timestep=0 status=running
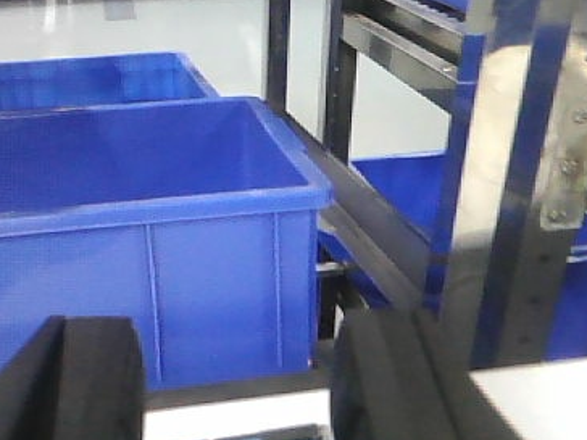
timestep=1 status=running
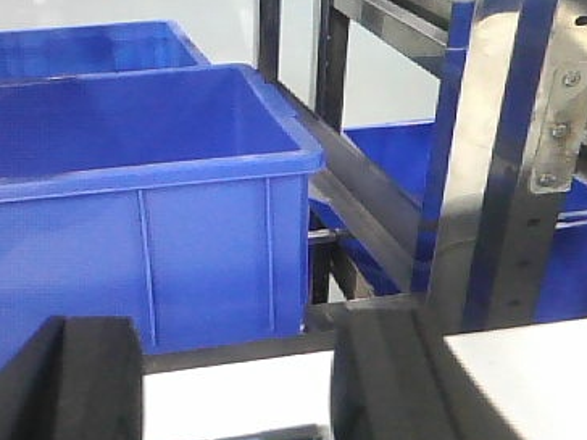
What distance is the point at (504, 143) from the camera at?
689 mm
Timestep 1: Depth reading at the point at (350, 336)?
110 mm
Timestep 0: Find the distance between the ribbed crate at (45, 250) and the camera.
582 mm
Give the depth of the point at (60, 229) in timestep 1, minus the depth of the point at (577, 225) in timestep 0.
-134 mm
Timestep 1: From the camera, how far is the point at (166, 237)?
618 mm
